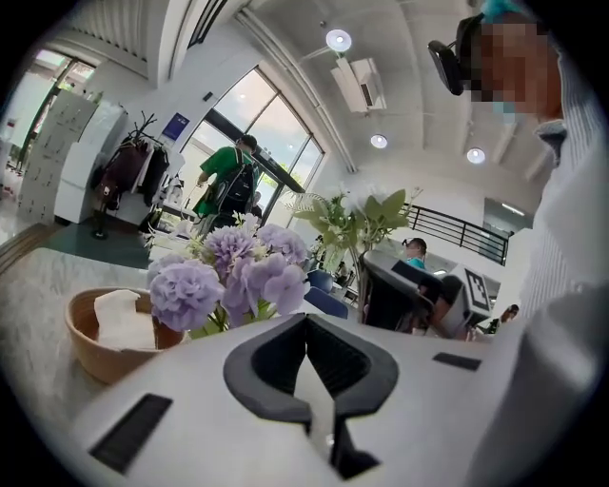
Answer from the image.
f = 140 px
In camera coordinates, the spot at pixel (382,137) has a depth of 138.3 inches.
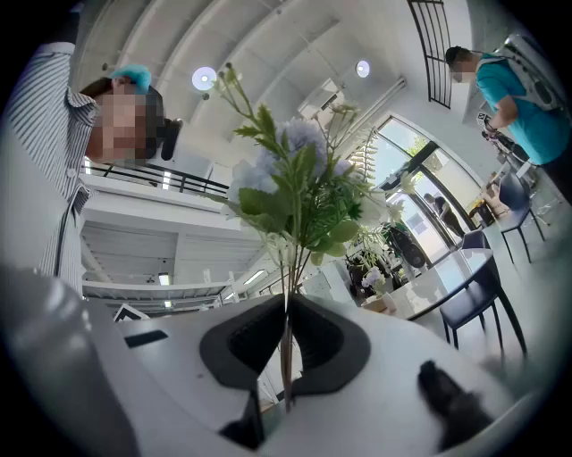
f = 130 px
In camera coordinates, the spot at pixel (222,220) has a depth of 81.9 inches.
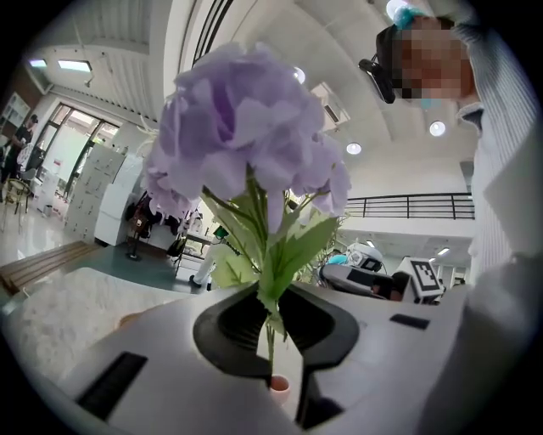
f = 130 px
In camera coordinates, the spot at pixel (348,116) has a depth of 120.5 inches.
